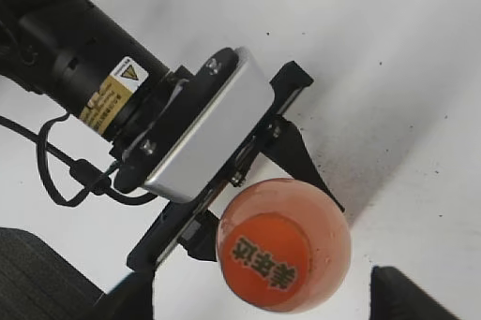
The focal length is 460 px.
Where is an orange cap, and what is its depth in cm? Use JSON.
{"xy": [265, 253], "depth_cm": 14.4}
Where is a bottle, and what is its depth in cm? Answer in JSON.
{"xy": [284, 248], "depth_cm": 14.4}
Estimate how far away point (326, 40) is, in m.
0.382
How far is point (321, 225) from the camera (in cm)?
16.8
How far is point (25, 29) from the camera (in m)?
0.231
